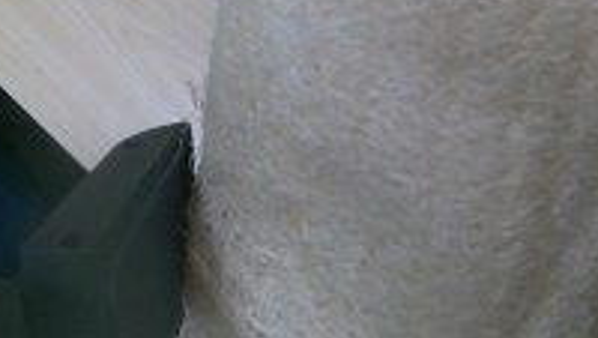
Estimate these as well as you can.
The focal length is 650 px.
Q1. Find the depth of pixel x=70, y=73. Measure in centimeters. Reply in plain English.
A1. From where the picture was taken, pixel x=70, y=73 is about 32.4 centimeters away.

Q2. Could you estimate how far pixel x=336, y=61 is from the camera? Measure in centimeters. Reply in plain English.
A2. The camera's distance to pixel x=336, y=61 comes out to 6.6 centimeters.

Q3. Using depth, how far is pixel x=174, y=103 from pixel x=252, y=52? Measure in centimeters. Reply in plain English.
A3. The distance separating pixel x=174, y=103 and pixel x=252, y=52 is roughly 23.7 centimeters.

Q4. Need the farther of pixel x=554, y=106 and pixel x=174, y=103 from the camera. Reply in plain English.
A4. Of pixel x=554, y=106 and pixel x=174, y=103, the one farther from the camera is pixel x=174, y=103.

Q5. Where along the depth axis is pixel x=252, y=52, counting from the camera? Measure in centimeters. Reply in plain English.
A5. The estimated depth of pixel x=252, y=52 from the camera is 7.1 centimeters.

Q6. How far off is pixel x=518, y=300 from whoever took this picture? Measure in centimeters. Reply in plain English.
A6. Relative to the camera, pixel x=518, y=300 sits at a depth of 7.2 centimeters.

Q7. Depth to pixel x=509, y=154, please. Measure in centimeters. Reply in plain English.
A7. The picture puts pixel x=509, y=154 at a depth of 6.5 centimeters.

